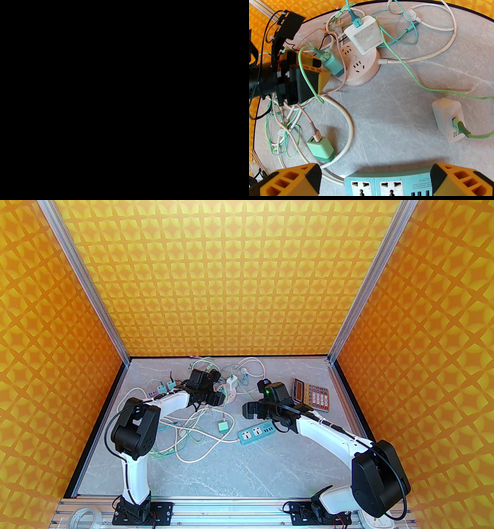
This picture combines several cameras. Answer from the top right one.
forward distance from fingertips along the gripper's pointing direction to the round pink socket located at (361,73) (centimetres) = 16.4
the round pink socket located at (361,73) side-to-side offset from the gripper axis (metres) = 0.023 to the left
